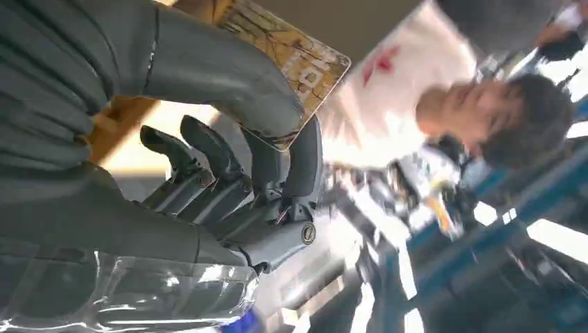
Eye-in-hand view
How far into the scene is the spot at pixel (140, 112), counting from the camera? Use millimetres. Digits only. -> 290
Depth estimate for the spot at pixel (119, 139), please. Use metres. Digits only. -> 0.294
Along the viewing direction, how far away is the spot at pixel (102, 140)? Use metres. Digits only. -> 0.296
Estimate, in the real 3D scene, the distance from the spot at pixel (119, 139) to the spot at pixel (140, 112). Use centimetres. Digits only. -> 3.4
